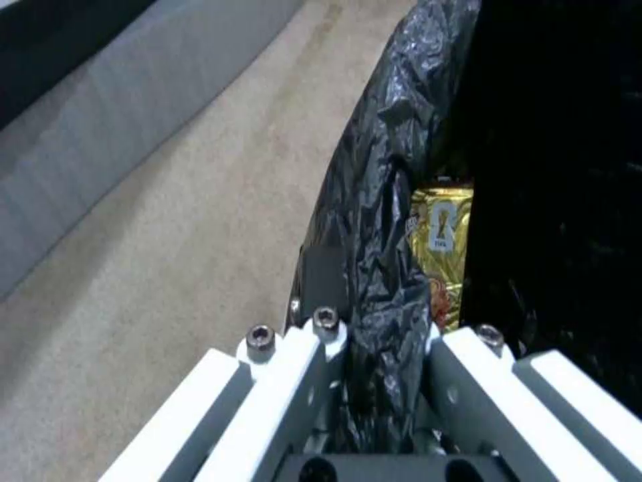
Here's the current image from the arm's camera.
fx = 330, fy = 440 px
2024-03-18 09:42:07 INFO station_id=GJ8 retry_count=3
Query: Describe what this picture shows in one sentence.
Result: A gripper with white and grey fingers reaches toward a black plastic bag holding a shiny gold wrapper, with a beige floor to the left.
Query: Please report the distance between the lens and the spot at pixel [256, 249].
Result: 559 mm
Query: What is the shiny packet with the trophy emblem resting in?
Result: It is inside a black plastic bag.
Query: which one closer to camera, the spot at pixel [17, 377] or the spot at pixel [90, 94]?
Result: The spot at pixel [17, 377]
Query: Which is at a greater distance from the camera, the gold-brown snack wrapper at [441, 247] or the spot at pixel [44, 217]?
Result: The spot at pixel [44, 217]
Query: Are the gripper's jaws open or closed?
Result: Open
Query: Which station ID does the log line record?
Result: GJ8
Query: Depth of the spot at pixel [271, 183] from the viewer?
Result: 634 mm
